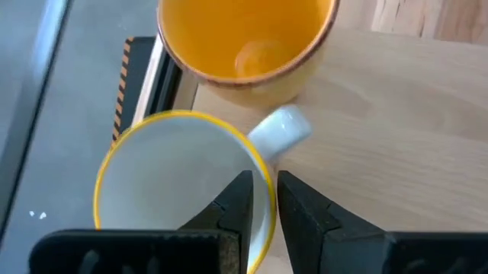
Which way in the image should the white handle at (x=288, y=132) be dragged so it ends up nearer the yellow-rimmed white mug at (x=177, y=158), right or left?
left
If you flipped this picture across its horizontal axis, on which side of the yellow-rimmed white mug at (x=177, y=158) would the white handle at (x=288, y=132) be: left or right?
right
